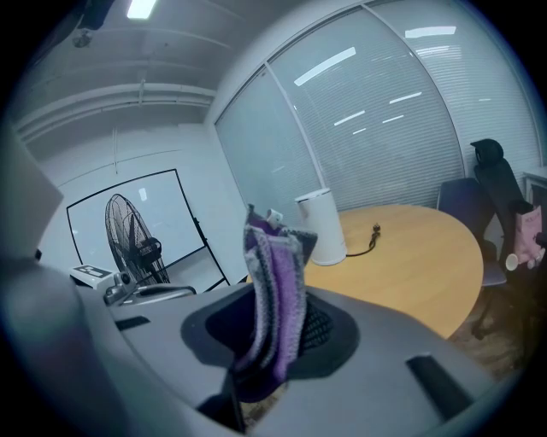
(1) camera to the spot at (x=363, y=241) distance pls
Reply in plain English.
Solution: It's 47.9 cm away.
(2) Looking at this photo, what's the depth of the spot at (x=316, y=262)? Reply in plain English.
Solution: Somewhere near 46.5 cm.
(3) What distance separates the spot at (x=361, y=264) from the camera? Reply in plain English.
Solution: Depth: 37.2 cm.
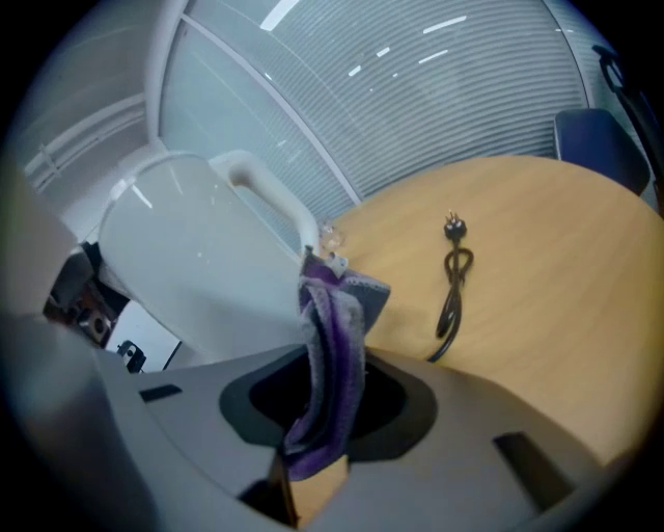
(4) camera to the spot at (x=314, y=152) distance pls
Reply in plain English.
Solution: It's 60.7 cm away.
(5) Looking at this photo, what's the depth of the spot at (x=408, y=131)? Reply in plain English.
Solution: Somewhere near 42.3 cm.
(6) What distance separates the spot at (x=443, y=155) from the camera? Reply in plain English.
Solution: Depth: 42.7 cm.
